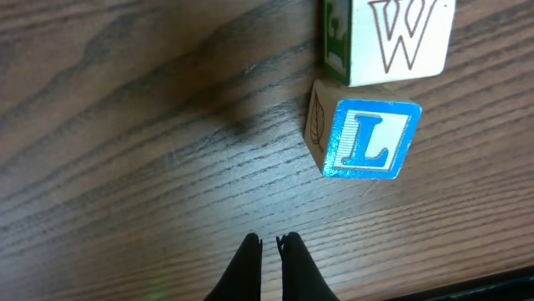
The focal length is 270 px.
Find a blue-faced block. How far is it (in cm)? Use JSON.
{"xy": [362, 118], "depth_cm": 8.8}
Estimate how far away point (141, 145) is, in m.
0.117
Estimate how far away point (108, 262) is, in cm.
14.7
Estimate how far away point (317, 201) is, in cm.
14.1
